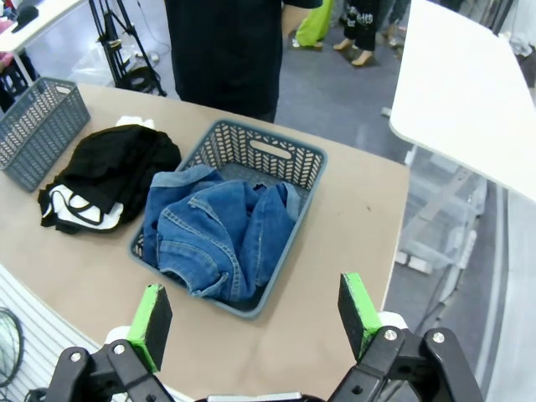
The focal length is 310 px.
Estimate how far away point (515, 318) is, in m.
1.113
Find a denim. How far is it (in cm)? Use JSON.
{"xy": [214, 232], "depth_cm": 42.1}
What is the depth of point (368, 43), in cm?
211.0
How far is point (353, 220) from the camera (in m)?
0.582
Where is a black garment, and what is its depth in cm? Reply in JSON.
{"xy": [226, 41], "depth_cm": 65.3}
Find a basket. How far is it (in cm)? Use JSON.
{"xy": [48, 115], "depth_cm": 58.7}
